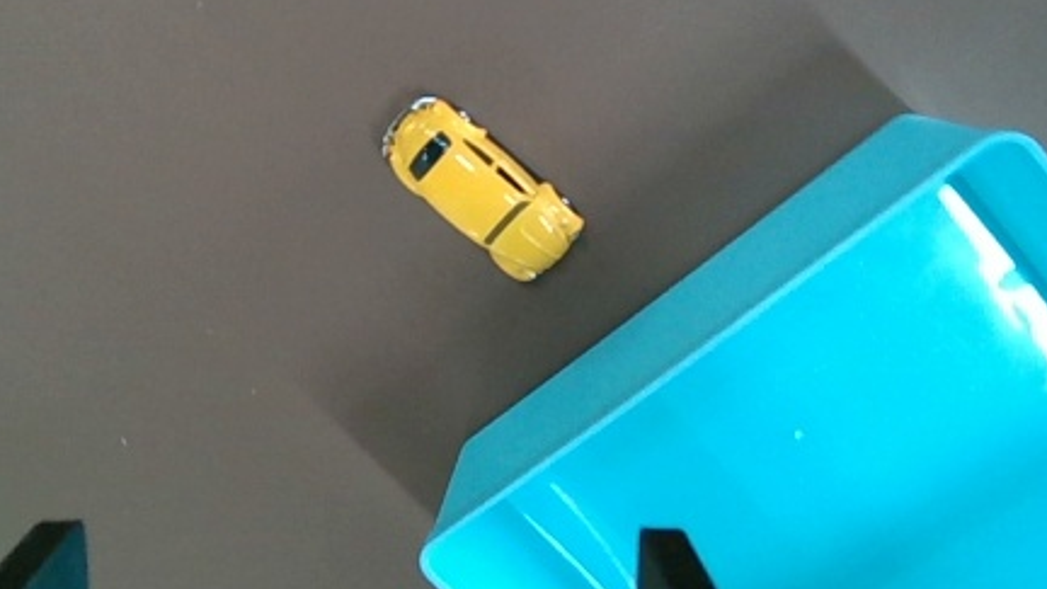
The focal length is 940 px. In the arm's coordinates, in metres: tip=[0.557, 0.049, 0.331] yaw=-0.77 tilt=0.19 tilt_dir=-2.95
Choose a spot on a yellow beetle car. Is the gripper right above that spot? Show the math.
Yellow beetle car: pixel (444, 156)
Where the gripper would land: (470, 164)
Gap right in the image ≈ -0.012 m
Gap up in the image ≈ 0.004 m
Image right, in the arm's axes = (cos(yaw), sin(yaw)) = (cos(-0.77), sin(-0.77)) = (0.718, -0.696)
Image up, in the arm's axes = (-sin(yaw), cos(yaw)) = (0.696, 0.718)
Move = gap right · image right + gap up · image up = -0.012 · (0.718, -0.696) + 0.004 · (0.696, 0.718) = (-0.006, 0.011) m
New position = tip + move = (0.557, 0.049) + (-0.006, 0.011) = (0.551, 0.060) m
Length of the move = √((-0.006)² + 0.011²) = 0.013 m
Lined up (within 0.02 m)? 0.013 < 0.02, so yes
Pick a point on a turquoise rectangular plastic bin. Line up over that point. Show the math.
Turquoise rectangular plastic bin: pixel (914, 408)
Where the gripper would land: (470, 164)
Gap right in the image ≈ 0.237 m
Gap up in the image ≈ -0.137 m
Image right, in the arm's axes = (cos(yaw), sin(yaw)) = (cos(-0.77), sin(-0.77)) = (0.718, -0.696)
Image up, in the arm's axes = (-sin(yaw), cos(yaw)) = (0.696, 0.718)
Move = gap right · image right + gap up · image up = 0.237 · (0.718, -0.696) + (-0.137) · (0.696, 0.718) = (0.075, -0.263) m
New position = tip + move = (0.557, 0.049) + (0.075, -0.263) = (0.632, -0.214) m
Length of the move = √(0.075² + (-0.263)²) = 0.273 m
Lined up before the move (within 0.02 m)? 0.273 ≥ 0.02, so no
